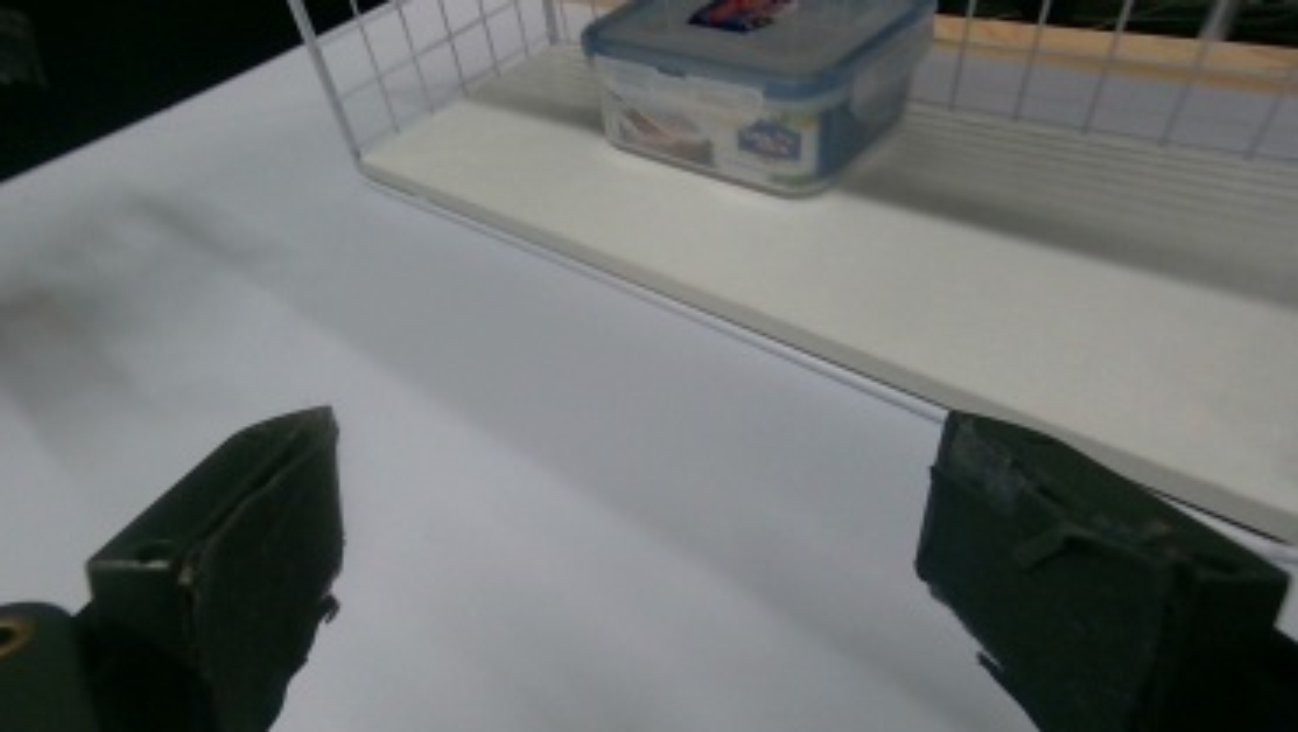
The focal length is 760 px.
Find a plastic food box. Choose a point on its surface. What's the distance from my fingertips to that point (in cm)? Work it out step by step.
Where the fingertips would meet: at (615, 464), depth ≈ 11.2 cm
Plastic food box: at (753, 85), depth ≈ 26.9 cm
Ahead = object depth - fingertip depth = 26.9 - 11.2 = 15.7 cm
Right of the fingertips ≈ 6.2 cm
Down from the fingertips ≈ -12.5 cm
Total distance = sqrt(ahead^2 + right^2 + down^2) = sqrt(15.7^2 + 6.2^2 + (-12.5)^2) = 21.0 cm
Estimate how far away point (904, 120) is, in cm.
31.7
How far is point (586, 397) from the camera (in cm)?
26.3
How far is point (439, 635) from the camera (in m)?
0.208
